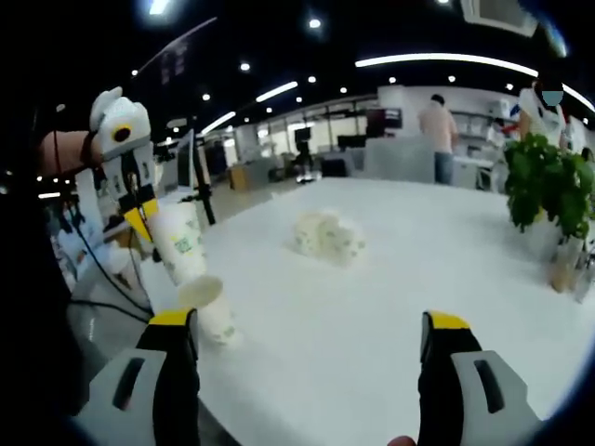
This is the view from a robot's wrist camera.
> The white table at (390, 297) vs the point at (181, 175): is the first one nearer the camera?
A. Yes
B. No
A. Yes
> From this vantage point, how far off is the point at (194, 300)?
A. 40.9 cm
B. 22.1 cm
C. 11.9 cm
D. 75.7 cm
B. 22.1 cm
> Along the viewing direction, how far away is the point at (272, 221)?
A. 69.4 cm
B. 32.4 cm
A. 69.4 cm
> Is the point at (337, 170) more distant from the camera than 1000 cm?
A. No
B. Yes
A. No
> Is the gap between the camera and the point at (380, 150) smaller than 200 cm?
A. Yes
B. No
A. Yes
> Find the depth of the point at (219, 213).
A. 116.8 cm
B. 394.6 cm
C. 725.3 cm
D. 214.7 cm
B. 394.6 cm
